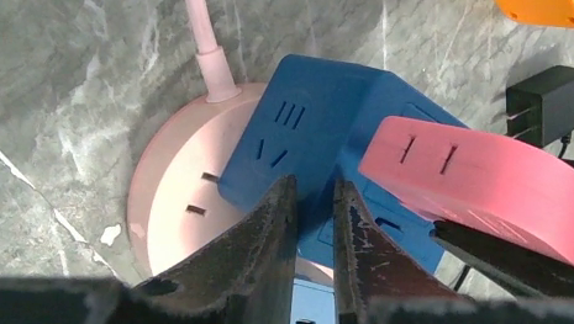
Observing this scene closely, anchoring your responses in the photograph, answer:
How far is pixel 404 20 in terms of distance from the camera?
0.25 m

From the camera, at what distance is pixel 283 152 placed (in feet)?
0.55

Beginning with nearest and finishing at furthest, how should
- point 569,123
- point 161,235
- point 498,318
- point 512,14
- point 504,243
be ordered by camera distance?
point 498,318, point 504,243, point 161,235, point 512,14, point 569,123

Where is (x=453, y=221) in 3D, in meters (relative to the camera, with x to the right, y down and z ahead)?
(0.044, 0.015, 0.137)

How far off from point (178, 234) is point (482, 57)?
19.2 centimetres

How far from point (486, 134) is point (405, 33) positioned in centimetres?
15.9

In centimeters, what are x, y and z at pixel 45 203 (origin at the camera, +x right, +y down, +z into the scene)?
(-8.6, 1.5, 20.0)

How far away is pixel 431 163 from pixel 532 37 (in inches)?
9.07

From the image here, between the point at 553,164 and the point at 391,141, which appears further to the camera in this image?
the point at 391,141

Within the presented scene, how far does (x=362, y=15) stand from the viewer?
241 mm

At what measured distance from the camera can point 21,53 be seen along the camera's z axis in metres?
0.18

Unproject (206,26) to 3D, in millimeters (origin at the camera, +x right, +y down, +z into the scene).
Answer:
(-30, -51, 202)

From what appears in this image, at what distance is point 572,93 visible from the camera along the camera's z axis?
0.30 m

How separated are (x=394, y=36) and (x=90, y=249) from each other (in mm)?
163

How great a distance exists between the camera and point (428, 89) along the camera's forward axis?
0.901 feet

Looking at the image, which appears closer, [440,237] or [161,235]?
[440,237]

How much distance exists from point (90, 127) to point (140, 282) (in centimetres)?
6.9

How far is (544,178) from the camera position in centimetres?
10.2

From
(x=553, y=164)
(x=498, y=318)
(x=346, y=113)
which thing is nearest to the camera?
(x=498, y=318)

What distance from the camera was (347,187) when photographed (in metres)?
0.13

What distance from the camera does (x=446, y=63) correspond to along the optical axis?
10.82 inches

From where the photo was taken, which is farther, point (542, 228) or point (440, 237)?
point (440, 237)
